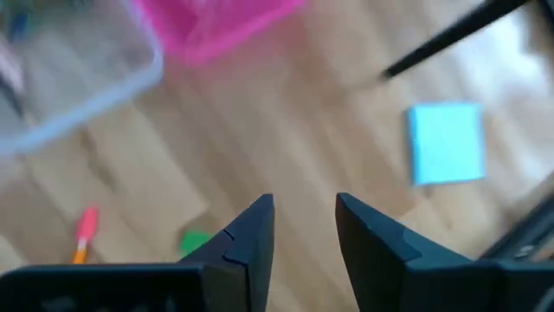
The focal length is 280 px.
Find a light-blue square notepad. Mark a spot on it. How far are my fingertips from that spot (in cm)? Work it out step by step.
Where the fingertips would meet: pixel (309, 205), depth ~ 10.9 cm
Light-blue square notepad: pixel (445, 126), depth ~ 28.6 cm
Forward = object depth - fingertip depth = 28.6 - 10.9 = 17.7 cm
Right of the fingertips ~ 15.5 cm
Down from the fingertips ~ -5.0 cm
Straight-line distance = sqrt(forward**2 + right**2 + down**2) = sqrt(17.7**2 + 15.5**2 + (-5.0)**2) = 24.1 cm
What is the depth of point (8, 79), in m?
0.214
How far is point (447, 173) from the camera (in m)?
0.285
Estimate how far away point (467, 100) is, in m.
0.297
